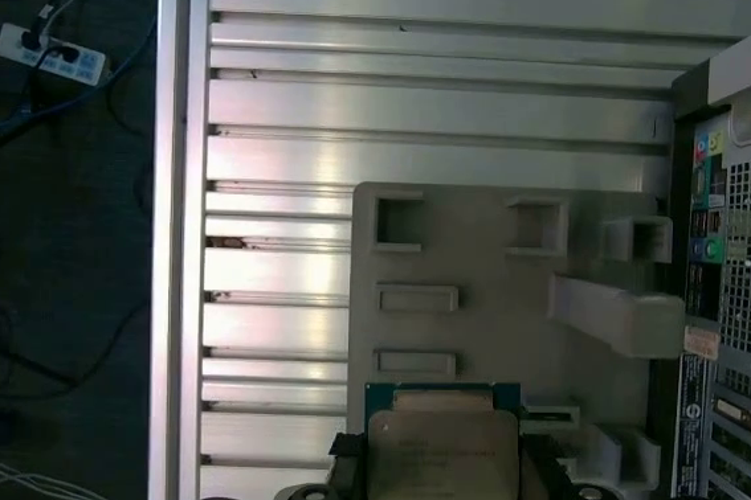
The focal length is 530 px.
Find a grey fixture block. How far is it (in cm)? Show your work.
Position in the image: (643, 326)
Edge pixels: (610, 345), (620, 288)
Span in the image = √((620 - 610)² + (345 - 288)²) = 58 px
Real span ≈ 2.7 cm
Depth = focal length · real span / span in the image = 530 · 2.7 / 58 = 24.7 cm
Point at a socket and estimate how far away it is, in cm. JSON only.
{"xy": [89, 69], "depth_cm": 113.3}
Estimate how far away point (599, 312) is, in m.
0.275
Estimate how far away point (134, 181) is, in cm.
116.1
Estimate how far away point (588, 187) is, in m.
0.376
